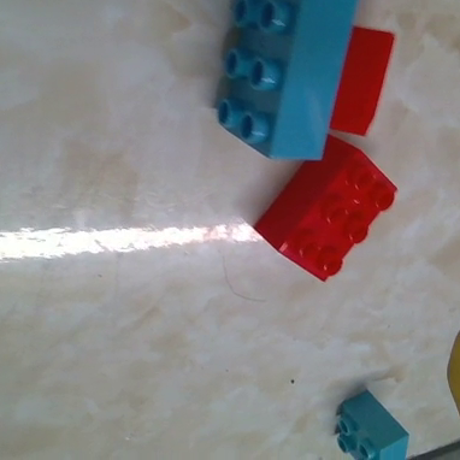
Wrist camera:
If the photo were rotated 90 degrees clockwise, which would be further right: the light blue brick at (298,39) or the red brick at (328,207)?
A) the red brick
B) the light blue brick
=> B) the light blue brick
From the camera's view, if the gripper moved a little rightward, would the space between it and the red brick at (328,207) get larger or smaller?
A) smaller
B) larger
=> A) smaller
